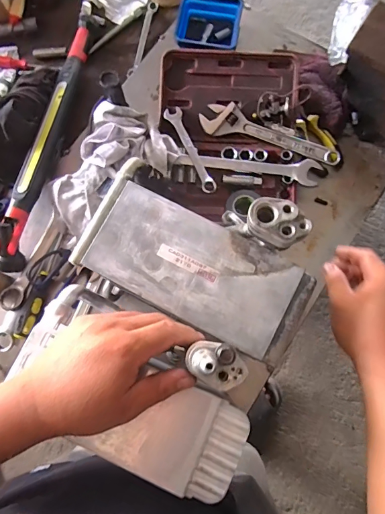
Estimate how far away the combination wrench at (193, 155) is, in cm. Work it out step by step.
Edge pixels: (168, 108), (213, 192)
Real size across the line of sight ≈ 15.9 cm
Size in the image = √((213 - 168)² + (192 - 108)²) = 95 px
Focal length ≈ 380 px
Distance from the camera = focal length · real size / size in the image = 380 · 15.9 / 95 = 63.6 cm
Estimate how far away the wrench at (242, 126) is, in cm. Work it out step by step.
Edge pixels: (199, 116), (339, 152)
Real size across the line of sight ≈ 24.8 cm
Size in the image = √((339 - 199)² + (152 - 116)²) = 145 px
Distance from the camera = focal length · real size / size in the image = 380 · 24.8 / 145 = 65.0 cm
